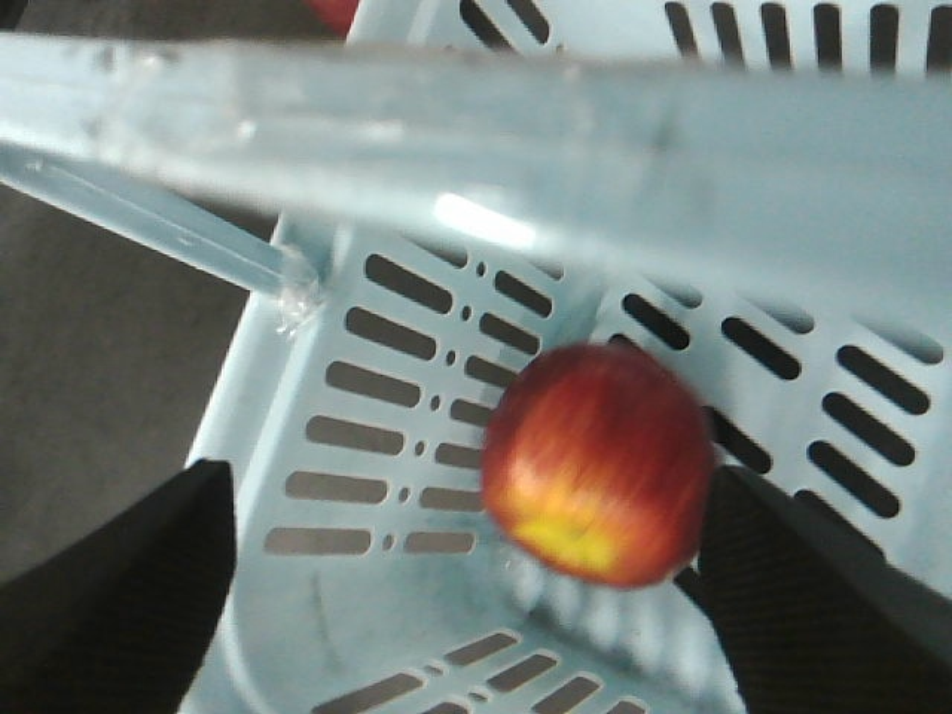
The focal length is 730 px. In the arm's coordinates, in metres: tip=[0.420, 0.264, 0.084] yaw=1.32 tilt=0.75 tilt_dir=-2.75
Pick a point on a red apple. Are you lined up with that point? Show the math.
Red apple: at (600, 454)
Going straight down, the gripper lands at: (661, 525)
Error right in the picture ≈ -0.016 m
Error up in the picture ≈ 0.021 m
Picture right, in the arm's axes = (cos(yaw), sin(yaw)) = (cos(1.32), sin(1.32)) = (0.248, 0.969)
Picture up, in the arm's axes = (-sin(yaw), cos(yaw)) = (-0.969, 0.248)
Move = error right * picture right + error up * picture up = -0.016 * (0.248, 0.969) + 0.021 * (-0.969, 0.248) = (-0.024, -0.010) m
Goal = tip + move = (0.420, 0.264) + (-0.024, -0.010) = (0.396, 0.254) m
Distance to move = sqrt((-0.024)^2 + (-0.010)^2) = 0.026 m
Lined up (within 0.02 m)? 0.026 >= 0.02, so no
